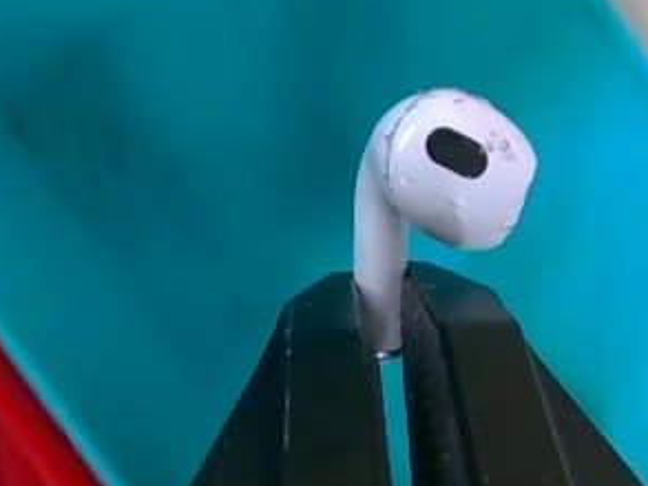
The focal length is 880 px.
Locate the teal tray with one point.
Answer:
[193, 135]

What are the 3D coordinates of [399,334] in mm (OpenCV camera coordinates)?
(8, 10, 94)

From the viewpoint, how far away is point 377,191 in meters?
0.092

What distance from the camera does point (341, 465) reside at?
66 mm

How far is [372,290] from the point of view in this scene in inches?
3.68

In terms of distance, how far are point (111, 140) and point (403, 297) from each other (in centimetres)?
8.1

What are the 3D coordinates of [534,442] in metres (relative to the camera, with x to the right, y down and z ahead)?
(0.016, 0.016, 0.068)

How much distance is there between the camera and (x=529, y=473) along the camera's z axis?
0.216 feet

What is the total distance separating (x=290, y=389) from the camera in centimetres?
7.3

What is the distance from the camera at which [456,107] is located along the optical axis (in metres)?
0.087

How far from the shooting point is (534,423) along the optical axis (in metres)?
0.070

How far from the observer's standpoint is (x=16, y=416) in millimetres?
128
